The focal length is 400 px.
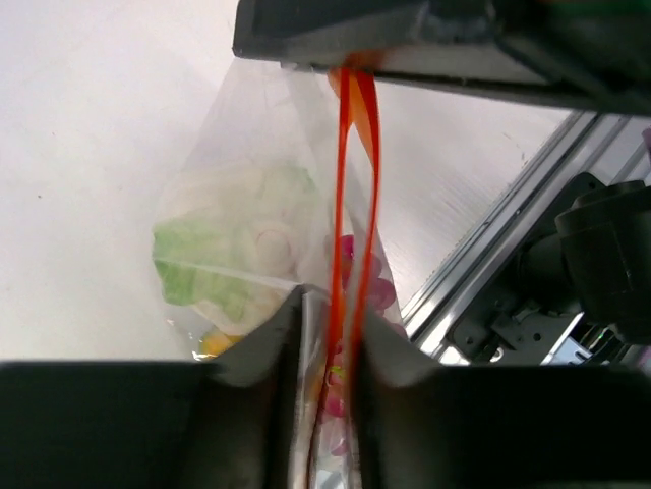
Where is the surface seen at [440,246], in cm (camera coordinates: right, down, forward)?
(9.6, -0.1, 34.0)

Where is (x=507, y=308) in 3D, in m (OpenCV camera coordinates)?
(0.144, 0.049, 0.320)

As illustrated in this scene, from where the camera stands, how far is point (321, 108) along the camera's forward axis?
0.353 meters

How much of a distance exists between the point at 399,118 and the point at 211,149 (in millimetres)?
171

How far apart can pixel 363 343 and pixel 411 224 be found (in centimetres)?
26.2

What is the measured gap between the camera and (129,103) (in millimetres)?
352

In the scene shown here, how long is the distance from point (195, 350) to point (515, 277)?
0.263m

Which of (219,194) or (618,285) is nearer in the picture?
(618,285)

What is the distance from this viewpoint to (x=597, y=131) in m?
0.375

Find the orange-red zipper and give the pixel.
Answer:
(341, 163)

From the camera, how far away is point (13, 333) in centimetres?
30.6

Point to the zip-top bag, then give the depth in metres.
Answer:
[254, 183], 0.332 metres

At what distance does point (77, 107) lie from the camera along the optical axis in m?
0.349

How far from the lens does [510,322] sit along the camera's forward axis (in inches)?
12.26

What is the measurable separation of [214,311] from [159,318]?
0.048 metres

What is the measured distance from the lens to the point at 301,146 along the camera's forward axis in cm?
34.3

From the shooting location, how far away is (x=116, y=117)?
0.349 meters

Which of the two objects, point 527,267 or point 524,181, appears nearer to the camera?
point 527,267

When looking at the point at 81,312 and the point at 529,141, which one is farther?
the point at 529,141
